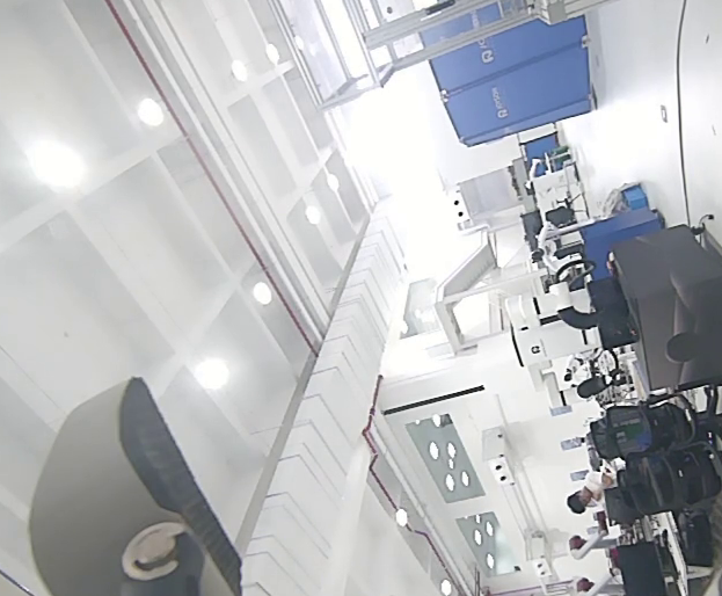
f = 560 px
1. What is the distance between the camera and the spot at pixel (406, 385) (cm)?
677.2 centimetres
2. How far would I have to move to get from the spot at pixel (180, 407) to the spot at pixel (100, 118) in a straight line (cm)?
260.1 centimetres
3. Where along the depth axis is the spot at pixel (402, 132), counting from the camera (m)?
7.441 metres
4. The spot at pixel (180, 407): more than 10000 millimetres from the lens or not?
No
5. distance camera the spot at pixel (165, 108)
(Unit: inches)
240.8 inches
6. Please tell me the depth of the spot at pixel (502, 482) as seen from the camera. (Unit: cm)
648.2 centimetres
